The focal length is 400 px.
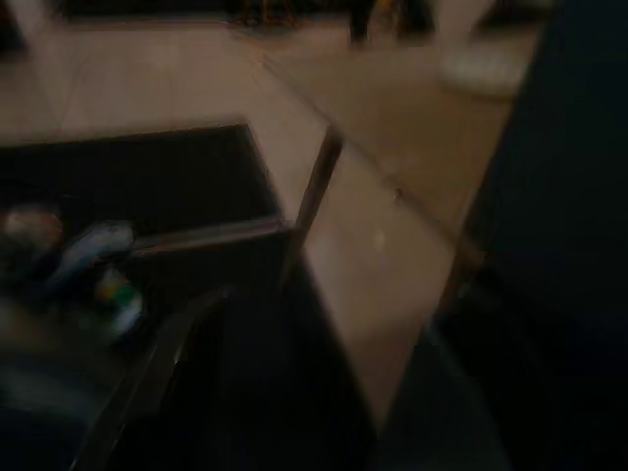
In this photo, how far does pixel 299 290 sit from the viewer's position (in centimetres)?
90.7

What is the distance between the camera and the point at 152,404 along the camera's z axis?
0.215 feet

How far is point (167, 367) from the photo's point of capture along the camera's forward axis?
2.83 inches

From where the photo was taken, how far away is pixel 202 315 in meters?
0.086

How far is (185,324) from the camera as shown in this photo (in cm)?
8.2

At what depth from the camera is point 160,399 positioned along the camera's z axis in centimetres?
6.7

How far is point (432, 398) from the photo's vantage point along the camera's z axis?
91 mm

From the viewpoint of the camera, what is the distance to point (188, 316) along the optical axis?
8.4 cm

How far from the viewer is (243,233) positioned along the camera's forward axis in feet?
3.254
